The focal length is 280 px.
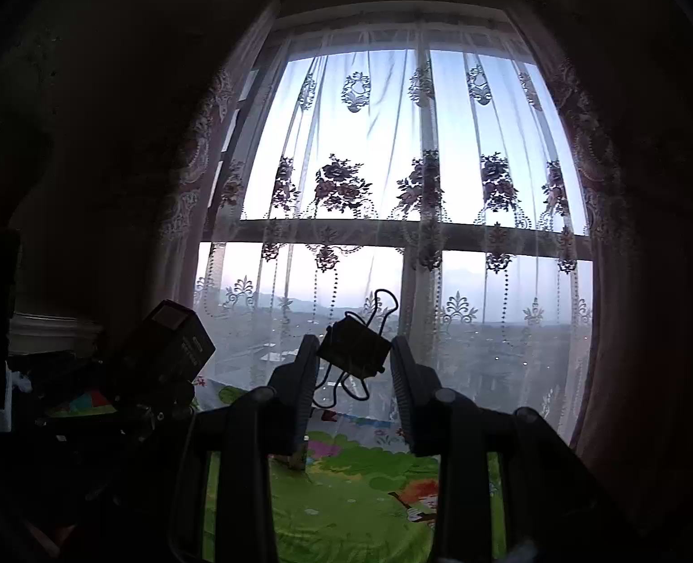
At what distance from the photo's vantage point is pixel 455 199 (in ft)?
2.327

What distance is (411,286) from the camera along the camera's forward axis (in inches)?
28.84

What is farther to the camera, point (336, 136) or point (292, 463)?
point (336, 136)

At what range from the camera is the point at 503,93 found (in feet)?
2.285

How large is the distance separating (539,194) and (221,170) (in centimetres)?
104.5

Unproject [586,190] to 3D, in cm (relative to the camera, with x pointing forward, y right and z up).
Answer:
(50.1, 63.9, 23.6)

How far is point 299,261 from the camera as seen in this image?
0.786 meters

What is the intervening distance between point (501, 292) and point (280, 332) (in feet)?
2.042

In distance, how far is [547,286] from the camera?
616 mm

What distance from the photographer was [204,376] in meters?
0.758

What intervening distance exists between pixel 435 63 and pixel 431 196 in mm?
605

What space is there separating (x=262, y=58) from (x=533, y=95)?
1195 millimetres

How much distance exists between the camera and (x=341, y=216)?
75.6cm

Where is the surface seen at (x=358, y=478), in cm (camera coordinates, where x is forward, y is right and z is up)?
(44.4, 2.0, -38.9)

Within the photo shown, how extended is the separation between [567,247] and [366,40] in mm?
1137

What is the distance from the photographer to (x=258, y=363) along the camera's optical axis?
2.547 feet

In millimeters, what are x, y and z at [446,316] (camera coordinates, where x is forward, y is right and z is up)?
(692, 261, -92)

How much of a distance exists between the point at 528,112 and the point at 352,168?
2.182ft

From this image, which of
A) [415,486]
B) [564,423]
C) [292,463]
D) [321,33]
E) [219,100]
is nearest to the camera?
[415,486]

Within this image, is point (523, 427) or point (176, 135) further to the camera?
point (176, 135)

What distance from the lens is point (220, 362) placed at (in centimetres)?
79.6

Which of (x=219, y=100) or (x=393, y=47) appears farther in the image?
(x=393, y=47)

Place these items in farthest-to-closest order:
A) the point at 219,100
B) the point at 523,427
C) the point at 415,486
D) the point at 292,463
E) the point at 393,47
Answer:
1. the point at 393,47
2. the point at 219,100
3. the point at 292,463
4. the point at 415,486
5. the point at 523,427
